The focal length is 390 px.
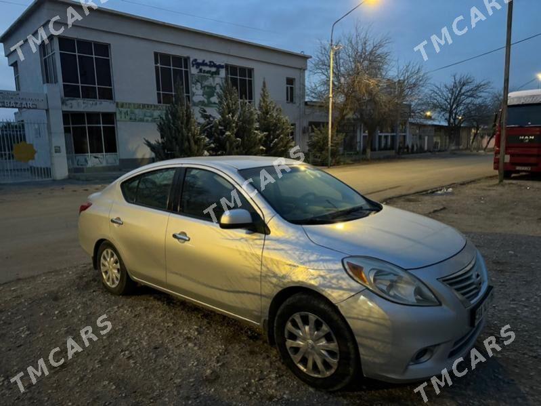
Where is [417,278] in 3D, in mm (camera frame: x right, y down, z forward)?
(942, 482, 2506)

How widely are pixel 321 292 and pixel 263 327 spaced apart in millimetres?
693

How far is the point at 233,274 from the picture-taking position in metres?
3.14

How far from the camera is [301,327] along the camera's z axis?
2752mm

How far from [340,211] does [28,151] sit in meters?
19.2

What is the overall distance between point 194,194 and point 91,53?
76.7 feet

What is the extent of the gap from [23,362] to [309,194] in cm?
280

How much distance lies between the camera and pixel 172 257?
3.60m

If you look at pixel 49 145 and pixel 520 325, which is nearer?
pixel 520 325

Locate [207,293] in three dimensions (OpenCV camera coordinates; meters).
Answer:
(-0.54, 0.78, 3.38)

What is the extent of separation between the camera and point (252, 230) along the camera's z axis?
10.1 ft

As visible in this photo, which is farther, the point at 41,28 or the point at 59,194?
the point at 41,28

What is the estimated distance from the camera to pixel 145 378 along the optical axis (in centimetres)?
291

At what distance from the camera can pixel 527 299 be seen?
4082mm

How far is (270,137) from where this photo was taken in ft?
80.0

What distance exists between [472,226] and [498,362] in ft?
16.8

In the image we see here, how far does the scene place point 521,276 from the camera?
475 cm

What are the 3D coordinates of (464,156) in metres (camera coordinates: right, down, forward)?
(19.24, -4.56, 38.69)

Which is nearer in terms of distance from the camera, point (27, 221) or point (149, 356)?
point (149, 356)

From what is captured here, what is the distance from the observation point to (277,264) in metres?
2.84

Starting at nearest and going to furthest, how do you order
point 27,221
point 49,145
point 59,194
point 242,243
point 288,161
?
point 242,243
point 288,161
point 27,221
point 59,194
point 49,145

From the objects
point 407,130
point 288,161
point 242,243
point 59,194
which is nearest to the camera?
point 242,243

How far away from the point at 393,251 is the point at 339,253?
37cm
